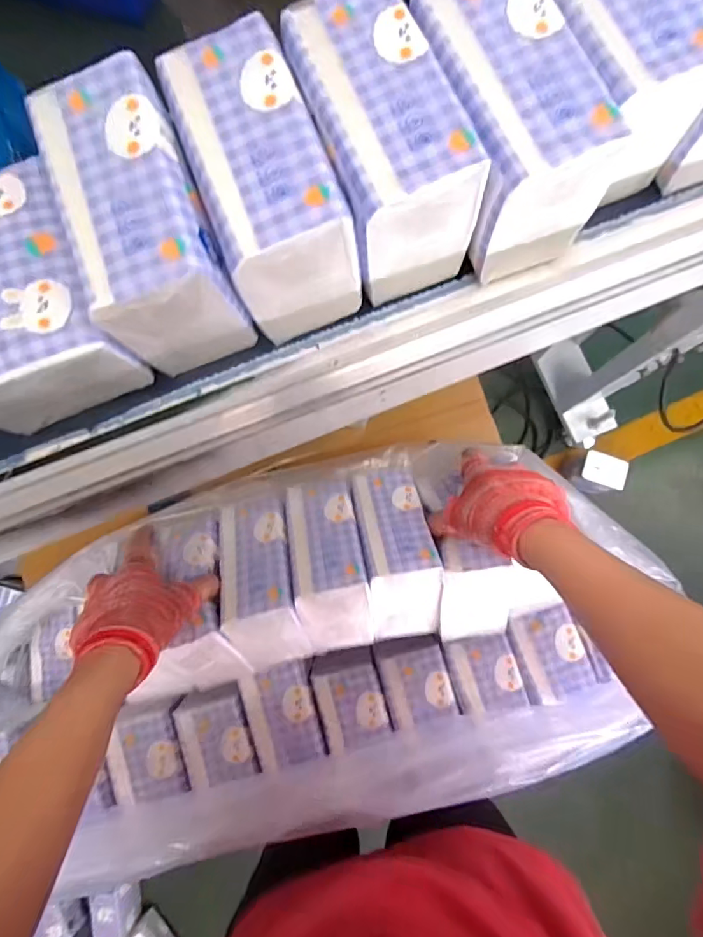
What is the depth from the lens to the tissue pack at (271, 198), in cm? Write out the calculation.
Opposite edges: (204, 35), (321, 328)
Physical size across the line of sight ≈ 16.9 cm
Size in the image = √((321 - 204)² + (328 - 35)²) = 315 px
Focal length ≈ 500 px
Depth = focal length · physical size / size in the image = 500 · 16.9 / 315 = 26.8 cm
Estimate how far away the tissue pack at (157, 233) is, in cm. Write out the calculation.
Opposite edges: (72, 73), (194, 370)
Physical size across the line of sight ≈ 16.9 cm
Size in the image = √((194 - 72)² + (370 - 73)²) = 321 px
Depth = focal length · physical size / size in the image = 500 · 16.9 / 321 = 26.3 cm
